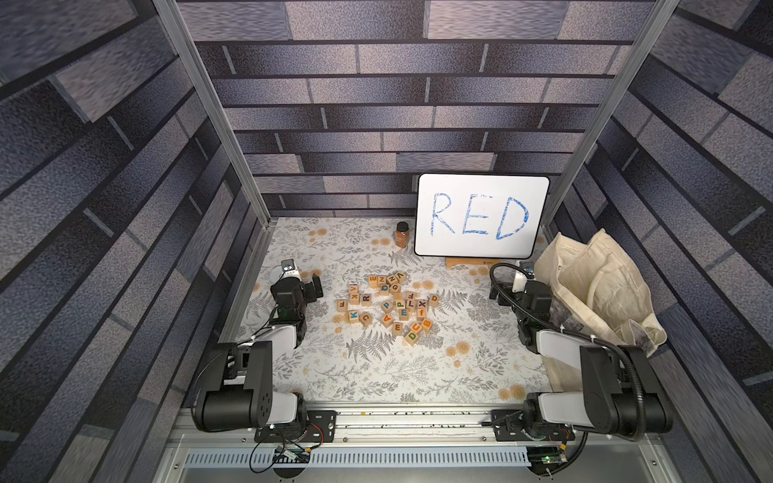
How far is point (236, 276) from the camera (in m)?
1.061
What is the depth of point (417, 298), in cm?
99.4
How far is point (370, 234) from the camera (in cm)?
118.6
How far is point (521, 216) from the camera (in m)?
0.970
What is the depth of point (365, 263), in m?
1.094
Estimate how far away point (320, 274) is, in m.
1.069
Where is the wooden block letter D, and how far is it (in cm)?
(411, 337), 88.1 cm
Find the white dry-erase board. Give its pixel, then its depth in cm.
(457, 215), 98.0 cm
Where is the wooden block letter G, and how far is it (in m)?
(365, 318), 0.919 m
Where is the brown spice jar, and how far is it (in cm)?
(402, 233), 108.1 cm
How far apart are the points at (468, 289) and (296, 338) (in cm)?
60.5
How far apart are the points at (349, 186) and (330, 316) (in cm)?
51.1
